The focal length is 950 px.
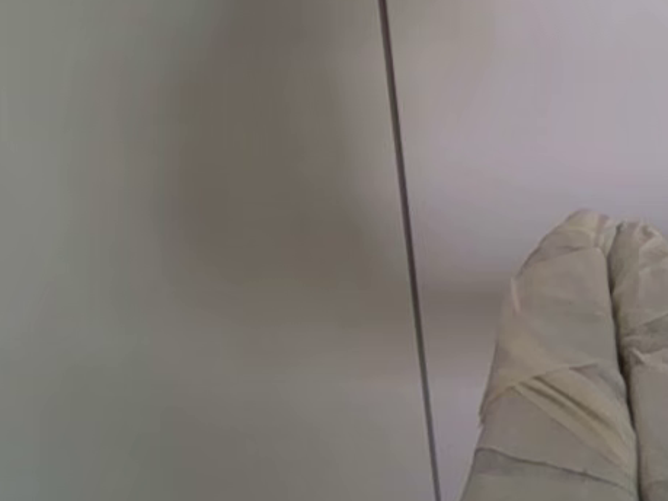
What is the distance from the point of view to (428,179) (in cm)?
55.9

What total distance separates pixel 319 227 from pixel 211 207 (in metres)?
0.064

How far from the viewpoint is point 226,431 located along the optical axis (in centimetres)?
75.4

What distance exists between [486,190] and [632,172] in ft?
0.283

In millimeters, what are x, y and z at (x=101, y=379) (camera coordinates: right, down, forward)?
(-162, 94, 724)

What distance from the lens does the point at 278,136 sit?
0.552 meters

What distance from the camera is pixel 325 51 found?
0.510 metres

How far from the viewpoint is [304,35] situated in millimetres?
505

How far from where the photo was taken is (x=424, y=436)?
734 millimetres

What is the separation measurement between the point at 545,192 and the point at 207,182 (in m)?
0.198

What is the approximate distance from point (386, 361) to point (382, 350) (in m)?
0.012

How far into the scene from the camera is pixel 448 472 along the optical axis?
770mm

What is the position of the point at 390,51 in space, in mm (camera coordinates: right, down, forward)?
(32, -103, 504)

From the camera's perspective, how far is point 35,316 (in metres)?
0.685

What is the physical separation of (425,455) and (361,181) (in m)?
0.283

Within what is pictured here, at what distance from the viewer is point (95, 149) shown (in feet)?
1.892

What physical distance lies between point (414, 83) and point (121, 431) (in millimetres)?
398

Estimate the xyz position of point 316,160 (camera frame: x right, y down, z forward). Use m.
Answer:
(-0.007, -0.051, 0.559)
